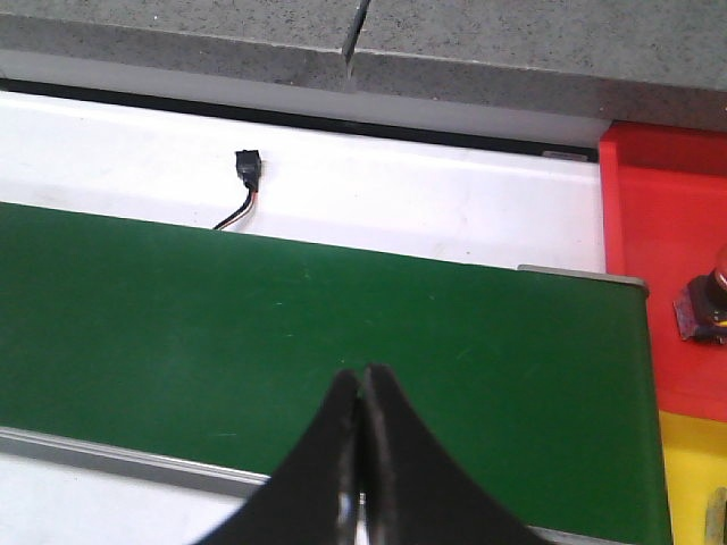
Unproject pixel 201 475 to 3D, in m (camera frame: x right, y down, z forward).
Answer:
(-0.085, 0.116, 0.304)

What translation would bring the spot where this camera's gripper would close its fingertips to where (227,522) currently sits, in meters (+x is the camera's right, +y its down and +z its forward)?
(-0.018, -0.002, -0.052)

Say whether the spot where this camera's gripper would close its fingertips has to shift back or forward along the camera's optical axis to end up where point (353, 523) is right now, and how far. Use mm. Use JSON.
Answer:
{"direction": "back", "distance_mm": 51}

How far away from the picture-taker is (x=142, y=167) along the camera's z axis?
51.0 centimetres

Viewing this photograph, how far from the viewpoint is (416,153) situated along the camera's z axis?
51.2 centimetres

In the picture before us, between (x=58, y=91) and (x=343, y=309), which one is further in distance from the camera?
(x=58, y=91)

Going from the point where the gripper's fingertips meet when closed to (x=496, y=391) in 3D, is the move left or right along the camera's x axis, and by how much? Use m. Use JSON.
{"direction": "right", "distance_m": 0.073}

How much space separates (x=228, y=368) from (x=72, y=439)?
0.290ft

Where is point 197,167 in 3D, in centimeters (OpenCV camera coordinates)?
(-14.7, -8.3, 50.9)

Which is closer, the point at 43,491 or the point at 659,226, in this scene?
the point at 43,491

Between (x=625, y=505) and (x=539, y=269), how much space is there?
0.139 meters

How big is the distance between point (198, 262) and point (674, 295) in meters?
0.344

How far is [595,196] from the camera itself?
0.477 metres

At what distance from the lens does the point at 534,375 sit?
12.44 inches

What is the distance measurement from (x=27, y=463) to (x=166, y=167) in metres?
0.263

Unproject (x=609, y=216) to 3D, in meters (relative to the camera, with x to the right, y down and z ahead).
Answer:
(0.189, -0.033, 0.426)

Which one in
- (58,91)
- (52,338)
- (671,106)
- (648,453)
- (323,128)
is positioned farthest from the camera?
(58,91)

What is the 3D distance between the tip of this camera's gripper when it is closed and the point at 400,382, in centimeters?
20.3

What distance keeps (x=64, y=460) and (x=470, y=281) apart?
10.80 inches

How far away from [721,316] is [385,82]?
0.298 meters

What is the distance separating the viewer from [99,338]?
0.336 metres

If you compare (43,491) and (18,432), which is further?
(43,491)

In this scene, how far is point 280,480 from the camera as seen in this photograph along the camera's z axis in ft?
0.240

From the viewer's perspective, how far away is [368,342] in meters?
0.329

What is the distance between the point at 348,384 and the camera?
10.2cm

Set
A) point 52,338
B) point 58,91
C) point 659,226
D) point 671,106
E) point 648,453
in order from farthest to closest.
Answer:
point 58,91
point 659,226
point 671,106
point 52,338
point 648,453

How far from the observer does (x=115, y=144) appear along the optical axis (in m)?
0.528
